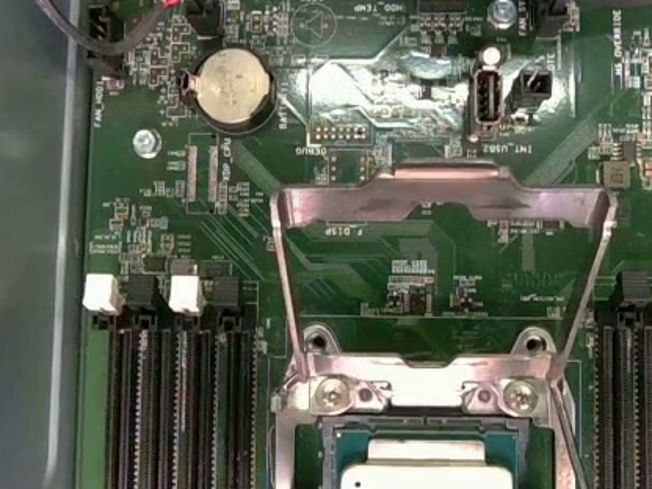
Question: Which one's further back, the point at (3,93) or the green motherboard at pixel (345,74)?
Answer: The green motherboard at pixel (345,74) is further away.

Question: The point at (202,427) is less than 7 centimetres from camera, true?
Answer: No.

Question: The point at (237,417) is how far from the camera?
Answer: I'd say 16.0 centimetres.

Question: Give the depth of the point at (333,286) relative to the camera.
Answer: I'd say 16.2 centimetres.

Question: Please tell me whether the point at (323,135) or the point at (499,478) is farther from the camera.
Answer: The point at (323,135) is further.

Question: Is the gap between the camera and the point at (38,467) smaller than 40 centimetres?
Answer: Yes.

